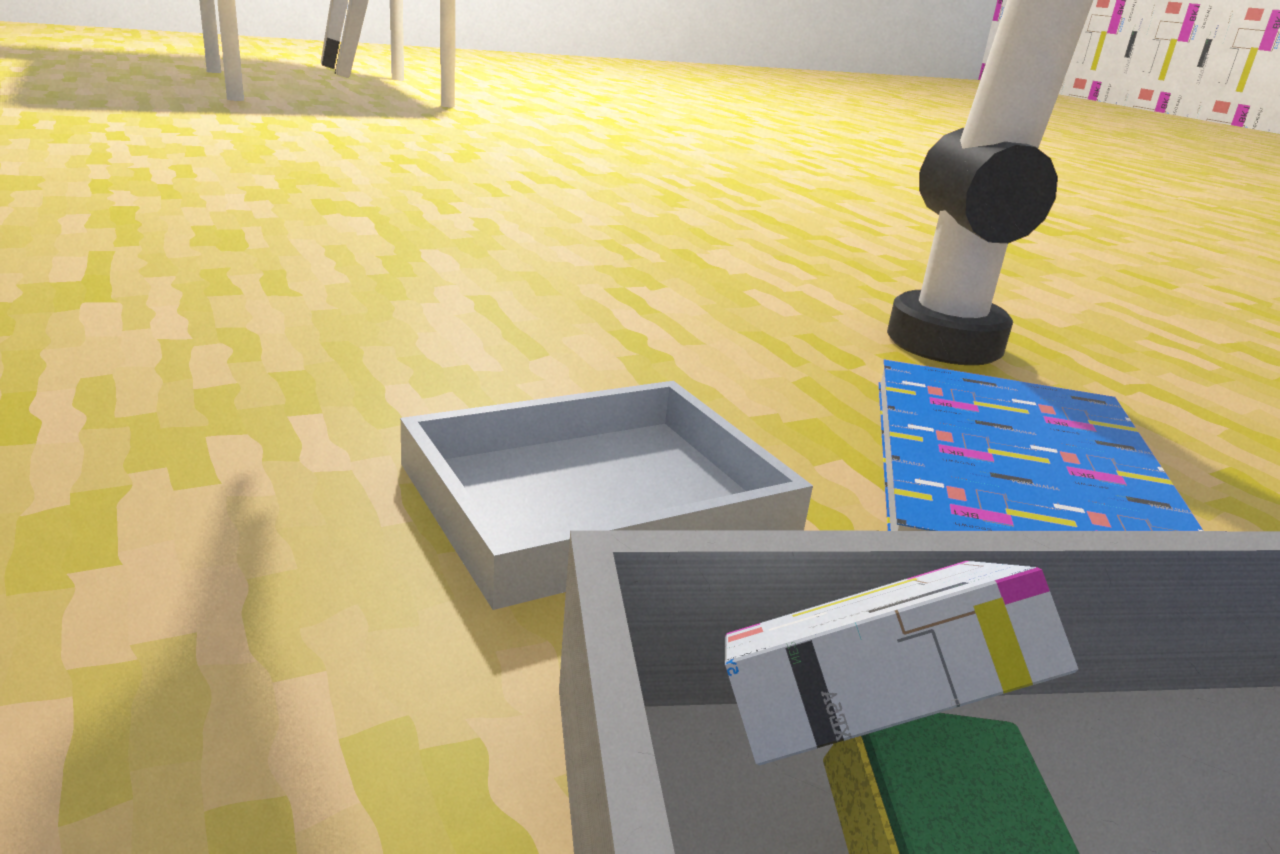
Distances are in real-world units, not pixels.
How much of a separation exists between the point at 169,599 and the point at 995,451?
0.452 m

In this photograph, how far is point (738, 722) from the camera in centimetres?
35.3

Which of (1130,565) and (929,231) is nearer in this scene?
(1130,565)

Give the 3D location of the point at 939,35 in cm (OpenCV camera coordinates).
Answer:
(124.6, -162.9, 381.5)

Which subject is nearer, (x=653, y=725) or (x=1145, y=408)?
(x=653, y=725)

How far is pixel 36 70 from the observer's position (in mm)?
1692

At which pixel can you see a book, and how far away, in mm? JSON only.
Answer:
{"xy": [1015, 458], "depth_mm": 550}

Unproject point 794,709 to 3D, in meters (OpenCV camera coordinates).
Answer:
(0.040, 0.073, 0.238)

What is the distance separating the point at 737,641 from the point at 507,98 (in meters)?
1.879

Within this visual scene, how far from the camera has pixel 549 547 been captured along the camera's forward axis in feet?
1.331

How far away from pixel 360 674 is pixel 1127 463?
1.505 feet

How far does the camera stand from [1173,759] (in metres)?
0.357

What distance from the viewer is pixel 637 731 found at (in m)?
0.246

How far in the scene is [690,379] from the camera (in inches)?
26.10

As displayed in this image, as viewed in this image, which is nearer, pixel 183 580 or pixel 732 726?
pixel 732 726

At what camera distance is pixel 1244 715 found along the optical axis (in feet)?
1.262

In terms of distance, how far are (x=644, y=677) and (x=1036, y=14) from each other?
1.855ft

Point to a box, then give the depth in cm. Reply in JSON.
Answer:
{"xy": [894, 656], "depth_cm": 23.8}

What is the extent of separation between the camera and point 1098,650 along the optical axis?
378 millimetres
